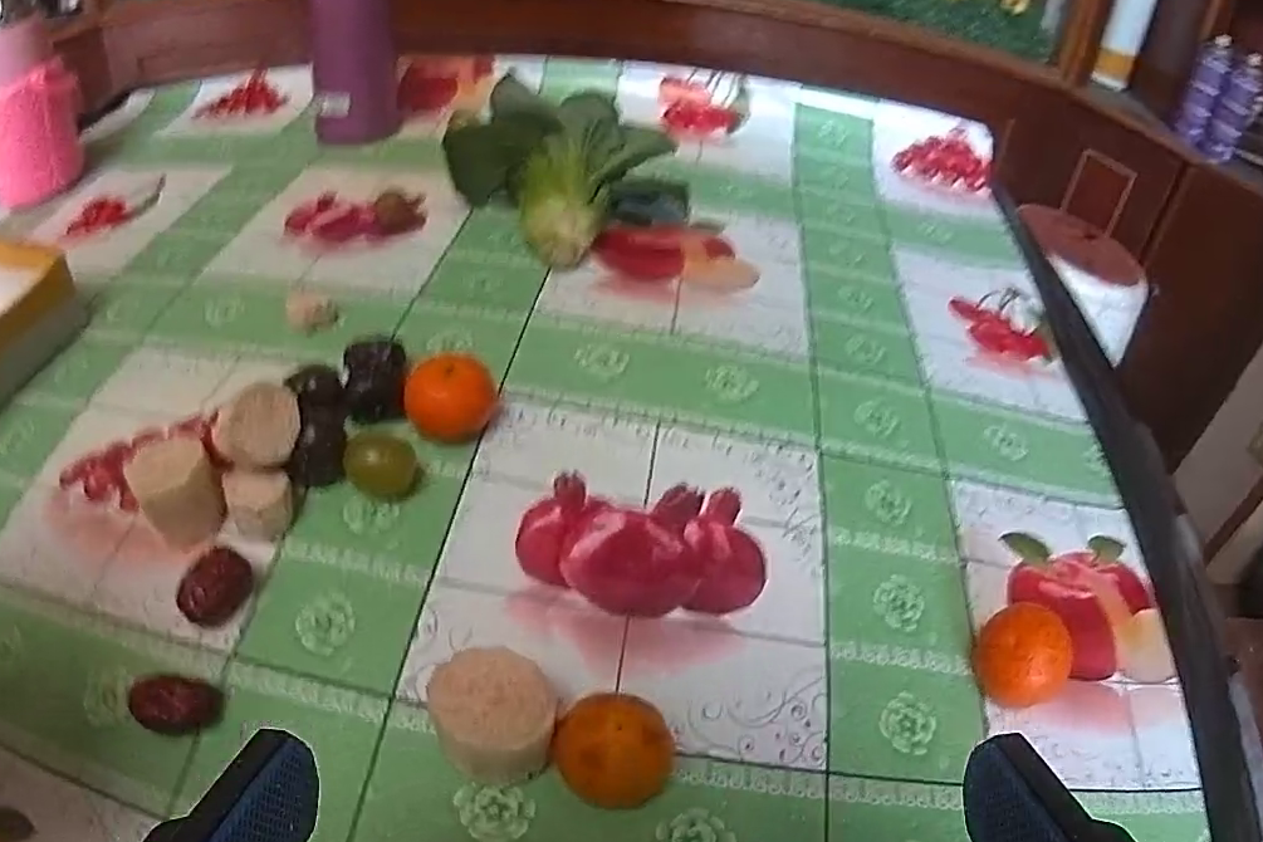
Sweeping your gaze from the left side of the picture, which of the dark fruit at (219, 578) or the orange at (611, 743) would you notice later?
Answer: the orange
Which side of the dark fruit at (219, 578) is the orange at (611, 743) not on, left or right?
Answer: left
